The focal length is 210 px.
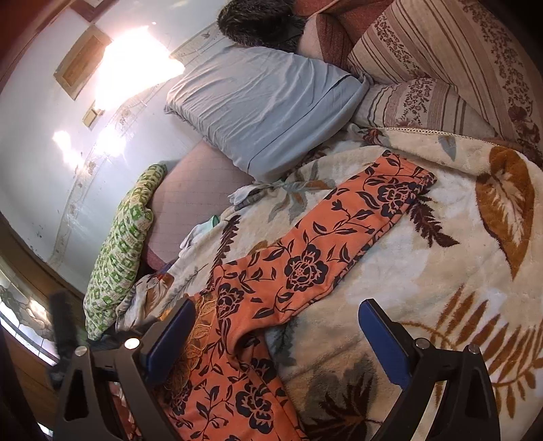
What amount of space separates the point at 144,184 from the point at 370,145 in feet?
2.23

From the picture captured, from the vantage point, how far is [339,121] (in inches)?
14.57

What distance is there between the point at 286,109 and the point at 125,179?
2.578ft

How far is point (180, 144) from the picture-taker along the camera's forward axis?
2.382 ft

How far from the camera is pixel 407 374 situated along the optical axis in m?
0.06

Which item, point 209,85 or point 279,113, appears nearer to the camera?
point 279,113

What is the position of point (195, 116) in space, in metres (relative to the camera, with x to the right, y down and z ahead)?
(-0.207, -0.319, 0.446)

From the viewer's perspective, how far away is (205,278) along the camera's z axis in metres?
0.44

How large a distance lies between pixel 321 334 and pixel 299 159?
0.34m

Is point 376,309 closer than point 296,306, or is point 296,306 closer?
point 376,309

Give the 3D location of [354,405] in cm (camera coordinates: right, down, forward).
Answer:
(7.4, 15.6, 13.9)

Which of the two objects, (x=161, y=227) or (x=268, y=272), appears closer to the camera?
(x=268, y=272)

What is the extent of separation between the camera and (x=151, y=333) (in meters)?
0.07

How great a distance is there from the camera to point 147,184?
0.60 m

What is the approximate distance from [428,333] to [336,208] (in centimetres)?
22.6

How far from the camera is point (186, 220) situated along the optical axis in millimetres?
587

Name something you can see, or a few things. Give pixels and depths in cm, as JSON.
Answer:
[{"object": "blanket", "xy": [441, 271], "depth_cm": 15.8}, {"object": "garment", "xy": [305, 268], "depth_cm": 28.0}, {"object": "blue pillow", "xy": [265, 106], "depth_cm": 39.8}]

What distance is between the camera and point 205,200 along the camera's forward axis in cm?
56.8
